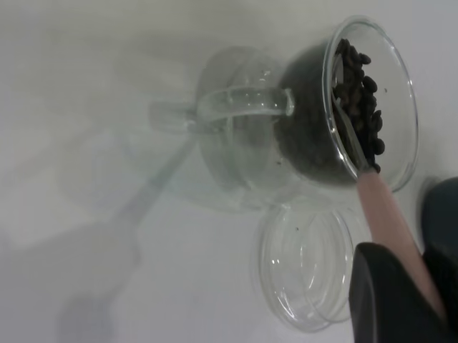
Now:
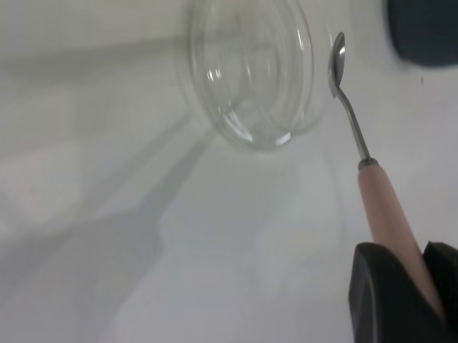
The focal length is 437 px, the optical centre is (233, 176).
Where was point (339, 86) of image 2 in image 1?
hidden
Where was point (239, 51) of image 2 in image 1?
[294, 249]
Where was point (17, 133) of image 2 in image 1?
[135, 301]
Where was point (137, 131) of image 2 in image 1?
[211, 306]
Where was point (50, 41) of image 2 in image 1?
[169, 238]
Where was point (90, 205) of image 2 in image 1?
out of view
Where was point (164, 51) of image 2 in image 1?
[240, 246]
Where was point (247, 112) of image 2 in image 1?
[296, 298]
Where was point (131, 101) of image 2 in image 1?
[211, 282]
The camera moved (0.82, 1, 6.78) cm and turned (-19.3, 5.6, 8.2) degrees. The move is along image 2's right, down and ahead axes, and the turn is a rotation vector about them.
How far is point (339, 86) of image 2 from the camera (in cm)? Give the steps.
In image 1: hidden, so can't triangulate
Depth by eye ≈ 31.0 cm
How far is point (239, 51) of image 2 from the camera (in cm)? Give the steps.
In image 1: (294, 249)
Lens distortion: small
With the camera's turn undone = (294, 249) rotated by (19.3, -5.6, -8.2) degrees = (250, 94)
Parallax in y = 94 − 51 = 43 px
Pixels from centre = 94 − 176 = -82 px
Depth = (focal length × move down − pixels from centre × move ahead) / parallax = (437 × 1 − (-82) × 6.78) / 43 = (437 − (-555.96)) / 43 = 992.96 / 43 = 23.1 cm
